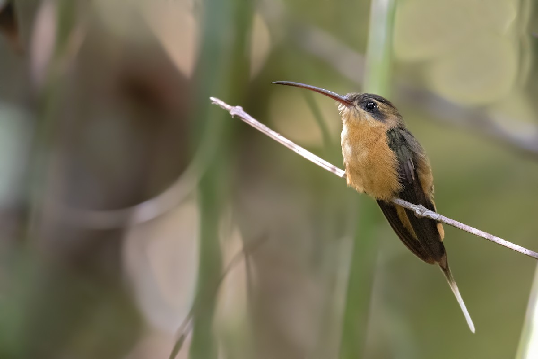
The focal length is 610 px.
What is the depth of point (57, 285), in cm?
25.3
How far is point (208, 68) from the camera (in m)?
0.21
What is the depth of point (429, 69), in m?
0.25
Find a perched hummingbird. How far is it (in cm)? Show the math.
Location: (391, 172)
Endpoints: (326, 89), (473, 331)
Apparent span = sqrt((473 - 326)**2 + (331 - 89)**2) = 283 px
Physical span ~ 8.8 cm
Distance from the camera = focal length * physical span / apparent span = 610 * 8.8 / 283 = 19.0 cm
